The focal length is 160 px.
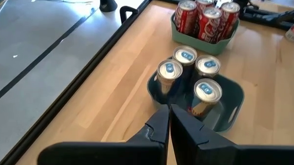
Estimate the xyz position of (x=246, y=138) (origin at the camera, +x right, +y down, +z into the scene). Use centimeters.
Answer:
(24.6, 13.9, 37.9)

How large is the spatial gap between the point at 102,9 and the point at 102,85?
210.5 centimetres

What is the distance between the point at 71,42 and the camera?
1.878m

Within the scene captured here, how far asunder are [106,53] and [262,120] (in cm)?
50.7

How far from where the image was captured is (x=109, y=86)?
18.59 inches

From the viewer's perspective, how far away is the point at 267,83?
46.9 centimetres

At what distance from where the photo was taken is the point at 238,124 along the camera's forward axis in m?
0.398

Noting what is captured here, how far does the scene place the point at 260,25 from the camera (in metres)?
0.631

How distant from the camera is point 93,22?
2095 mm

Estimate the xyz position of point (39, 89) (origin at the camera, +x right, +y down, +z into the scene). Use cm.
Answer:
(-102.6, 6.5, 150.8)

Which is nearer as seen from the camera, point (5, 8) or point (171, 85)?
point (171, 85)

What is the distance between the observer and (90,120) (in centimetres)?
41.4

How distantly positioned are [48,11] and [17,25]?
0.431 m

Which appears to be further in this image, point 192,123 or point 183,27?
point 183,27

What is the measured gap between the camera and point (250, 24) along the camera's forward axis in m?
0.636

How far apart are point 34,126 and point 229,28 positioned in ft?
2.021

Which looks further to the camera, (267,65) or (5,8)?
(5,8)
